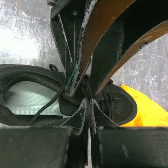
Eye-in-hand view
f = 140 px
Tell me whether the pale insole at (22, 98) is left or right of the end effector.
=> Left
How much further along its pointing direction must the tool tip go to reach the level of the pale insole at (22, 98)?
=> ~3.2 centimetres
